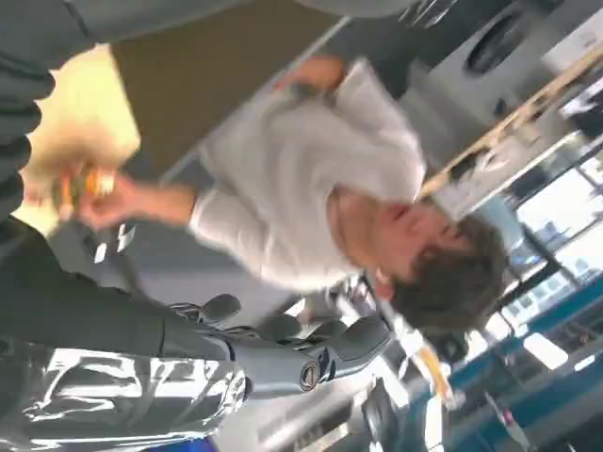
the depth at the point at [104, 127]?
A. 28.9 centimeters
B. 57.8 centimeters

B

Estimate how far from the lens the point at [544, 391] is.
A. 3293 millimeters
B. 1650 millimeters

A

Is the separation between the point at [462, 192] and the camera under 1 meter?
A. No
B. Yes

A

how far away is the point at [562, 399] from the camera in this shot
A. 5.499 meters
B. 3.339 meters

B

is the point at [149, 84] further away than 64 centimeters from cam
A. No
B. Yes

A

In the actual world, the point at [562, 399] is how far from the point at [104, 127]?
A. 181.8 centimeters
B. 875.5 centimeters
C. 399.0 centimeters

C

